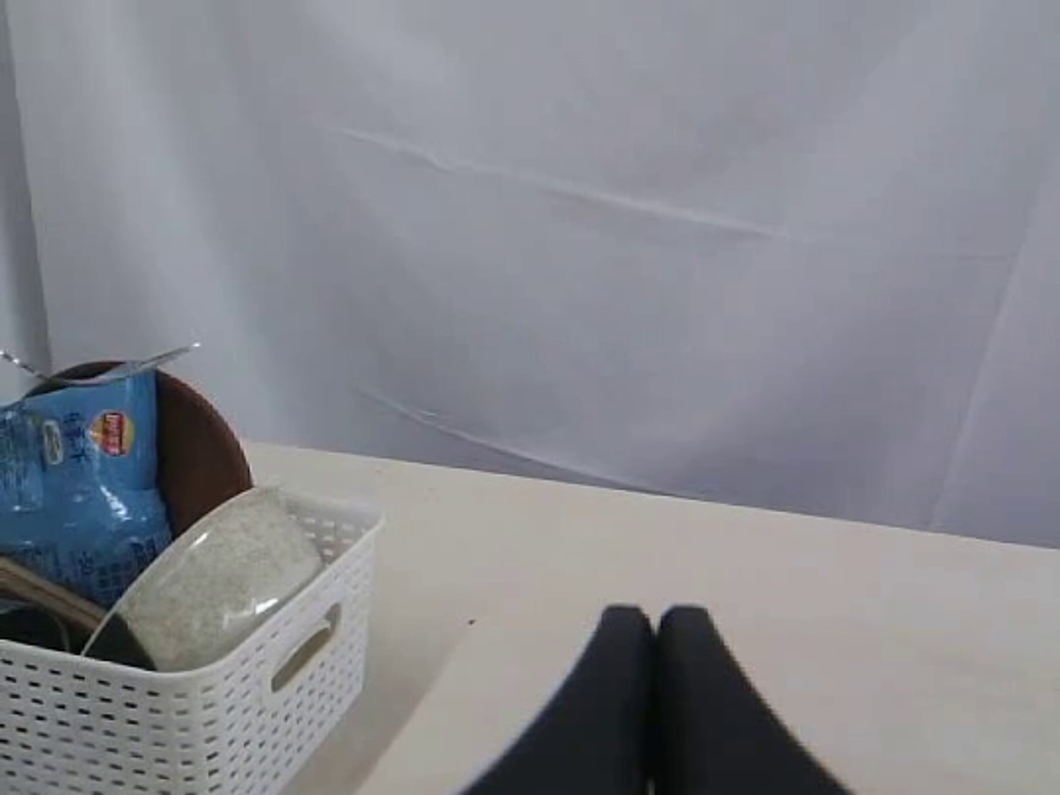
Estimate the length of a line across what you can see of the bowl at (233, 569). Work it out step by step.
True span ~ 4.4 cm
Edge pixels: (164, 553), (240, 640)
Span in pixels = sqrt((240 - 164)**2 + (640 - 553)**2) = 116 px
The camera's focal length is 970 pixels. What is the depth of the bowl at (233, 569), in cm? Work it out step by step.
Depth = focal length * true span / span in pixels = 970 * 4.4 / 116 = 36.8 cm
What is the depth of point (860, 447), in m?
0.870
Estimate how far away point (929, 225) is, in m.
0.780
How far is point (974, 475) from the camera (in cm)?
85.7
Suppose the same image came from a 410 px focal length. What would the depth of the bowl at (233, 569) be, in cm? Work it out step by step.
Depth = focal length * true span / span in pixels = 410 * 4.4 / 116 = 15.6 cm
